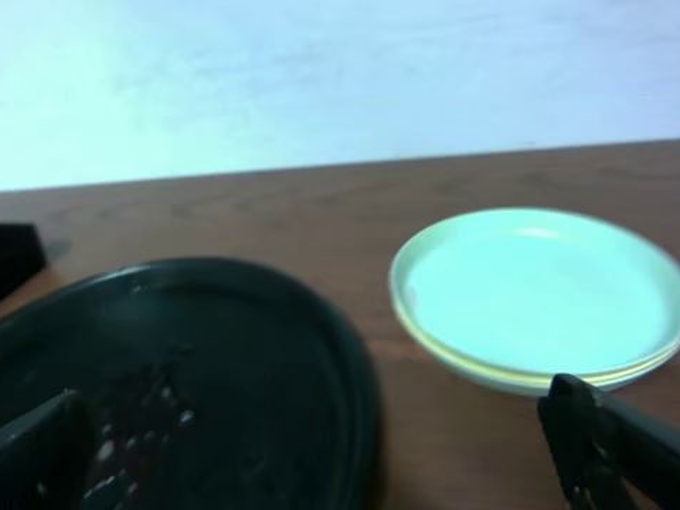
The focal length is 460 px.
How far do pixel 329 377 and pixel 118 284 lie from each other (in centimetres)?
23.4

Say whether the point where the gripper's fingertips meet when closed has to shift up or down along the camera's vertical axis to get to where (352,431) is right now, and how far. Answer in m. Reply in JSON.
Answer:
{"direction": "down", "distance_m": 0.067}

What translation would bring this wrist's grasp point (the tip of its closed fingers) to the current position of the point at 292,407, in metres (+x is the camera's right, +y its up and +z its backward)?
(-0.023, -0.062, -0.197)

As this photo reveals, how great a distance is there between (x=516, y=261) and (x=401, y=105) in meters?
0.28

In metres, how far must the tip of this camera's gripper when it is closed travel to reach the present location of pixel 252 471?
0.19

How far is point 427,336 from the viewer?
0.979ft

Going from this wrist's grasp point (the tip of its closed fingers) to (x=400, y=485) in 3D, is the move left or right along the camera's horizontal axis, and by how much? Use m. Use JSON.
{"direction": "right", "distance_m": 0.039}

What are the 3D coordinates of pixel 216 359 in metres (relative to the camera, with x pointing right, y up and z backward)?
(-0.092, -0.077, -0.335)

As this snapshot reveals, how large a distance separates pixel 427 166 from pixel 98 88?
1.482 ft

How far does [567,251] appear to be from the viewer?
37.7 centimetres

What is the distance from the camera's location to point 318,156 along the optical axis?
0.61m

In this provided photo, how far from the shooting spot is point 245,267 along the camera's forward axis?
1.314ft

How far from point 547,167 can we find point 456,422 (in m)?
0.36

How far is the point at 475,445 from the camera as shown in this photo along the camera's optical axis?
259 millimetres

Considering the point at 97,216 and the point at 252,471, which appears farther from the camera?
the point at 97,216

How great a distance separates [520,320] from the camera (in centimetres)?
32.7

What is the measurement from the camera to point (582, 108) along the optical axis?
0.55 m

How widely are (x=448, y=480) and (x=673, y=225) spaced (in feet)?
1.02

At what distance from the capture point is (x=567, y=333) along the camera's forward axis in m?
0.31

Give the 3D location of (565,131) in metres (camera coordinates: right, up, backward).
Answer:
(0.268, 0.148, -0.567)

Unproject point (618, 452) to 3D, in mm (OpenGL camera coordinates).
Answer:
(41, -29, -71)

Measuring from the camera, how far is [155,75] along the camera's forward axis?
0.58 meters

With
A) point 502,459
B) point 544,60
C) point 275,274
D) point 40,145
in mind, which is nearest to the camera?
point 502,459

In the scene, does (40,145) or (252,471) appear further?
(40,145)

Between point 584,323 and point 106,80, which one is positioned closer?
point 584,323

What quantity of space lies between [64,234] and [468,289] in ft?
1.61

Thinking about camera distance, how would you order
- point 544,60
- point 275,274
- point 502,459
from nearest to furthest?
point 502,459 → point 275,274 → point 544,60
